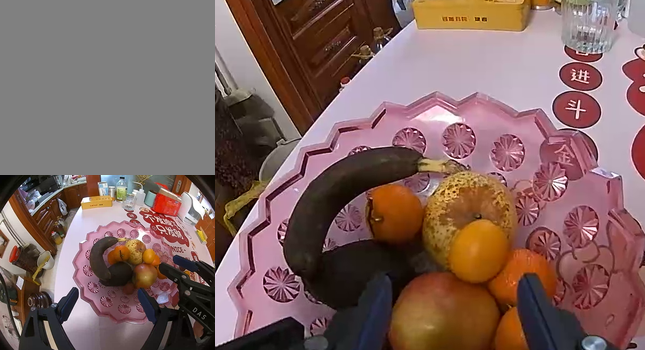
**How far does the camera sit from the pink tabletop at (479, 61)?
(A) 42.4 centimeters (B) 89.7 centimeters**
(A) 42.4 centimeters

**For pixel (304, 132) and pixel (413, 262), how much farther from the camera is the first?
(A) 158.3 centimeters (B) 106.7 centimeters**
(B) 106.7 centimeters

**Checking: how far is pixel (571, 95) from my camera right now?
(A) 35.0 centimeters (B) 49.4 centimeters**
(A) 35.0 centimeters

**From the camera, how far is pixel (395, 120)?
(A) 28.4 centimeters (B) 7.7 centimeters (C) 14.7 centimeters**
(A) 28.4 centimeters

**How far back from the lens is pixel (415, 114)?
(A) 19.4 centimeters (B) 28.2 centimeters (C) 59.3 centimeters (D) 40.9 centimeters**
(B) 28.2 centimeters

